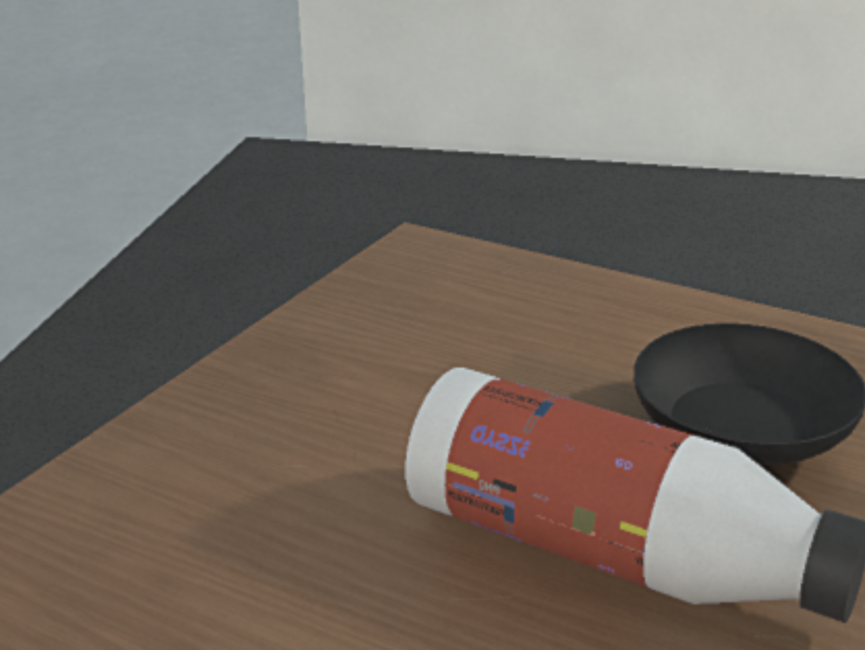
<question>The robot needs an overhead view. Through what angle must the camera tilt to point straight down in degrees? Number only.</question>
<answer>61</answer>
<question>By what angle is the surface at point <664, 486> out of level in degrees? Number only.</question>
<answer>37</answer>
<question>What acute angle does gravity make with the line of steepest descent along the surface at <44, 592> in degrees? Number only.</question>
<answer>90</answer>
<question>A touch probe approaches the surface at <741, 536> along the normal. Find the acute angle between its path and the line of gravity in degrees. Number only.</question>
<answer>57</answer>
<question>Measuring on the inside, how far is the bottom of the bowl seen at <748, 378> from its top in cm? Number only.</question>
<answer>1.9</answer>
